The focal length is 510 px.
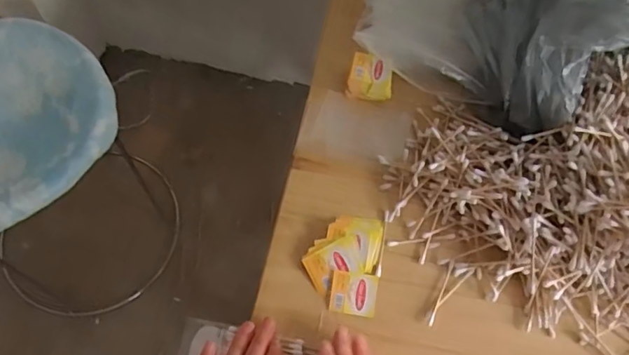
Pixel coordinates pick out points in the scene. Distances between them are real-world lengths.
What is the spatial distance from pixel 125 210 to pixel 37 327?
0.329 m

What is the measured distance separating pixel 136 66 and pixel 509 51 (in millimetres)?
830

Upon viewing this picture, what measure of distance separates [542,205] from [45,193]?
1.807 feet

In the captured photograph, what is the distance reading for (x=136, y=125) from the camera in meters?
1.051

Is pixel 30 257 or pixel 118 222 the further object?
pixel 118 222

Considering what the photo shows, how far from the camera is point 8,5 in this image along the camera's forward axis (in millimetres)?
1220

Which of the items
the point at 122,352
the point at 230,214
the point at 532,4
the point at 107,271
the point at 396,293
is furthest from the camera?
the point at 107,271

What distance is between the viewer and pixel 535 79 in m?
0.498

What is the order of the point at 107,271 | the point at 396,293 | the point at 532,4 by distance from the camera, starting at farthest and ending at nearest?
the point at 107,271
the point at 532,4
the point at 396,293

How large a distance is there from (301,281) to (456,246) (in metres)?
0.161

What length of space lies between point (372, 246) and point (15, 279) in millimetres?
768

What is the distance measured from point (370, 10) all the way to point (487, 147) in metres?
0.210

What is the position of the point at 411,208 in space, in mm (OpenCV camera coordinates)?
(101, 32, 528)

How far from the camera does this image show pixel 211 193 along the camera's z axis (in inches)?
40.84

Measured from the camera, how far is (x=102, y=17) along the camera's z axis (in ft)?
3.373

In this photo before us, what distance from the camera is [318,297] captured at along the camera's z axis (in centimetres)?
48.5

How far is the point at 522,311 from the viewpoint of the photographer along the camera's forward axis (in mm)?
487

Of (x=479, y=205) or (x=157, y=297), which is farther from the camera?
(x=157, y=297)

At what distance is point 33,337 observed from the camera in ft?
2.938

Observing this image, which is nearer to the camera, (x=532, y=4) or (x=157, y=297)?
(x=532, y=4)

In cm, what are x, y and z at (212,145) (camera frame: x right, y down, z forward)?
(-21.6, -6.8, 107.8)

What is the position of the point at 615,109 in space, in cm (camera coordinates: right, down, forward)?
(29.1, -6.6, 49.1)

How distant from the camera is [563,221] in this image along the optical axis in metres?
0.488
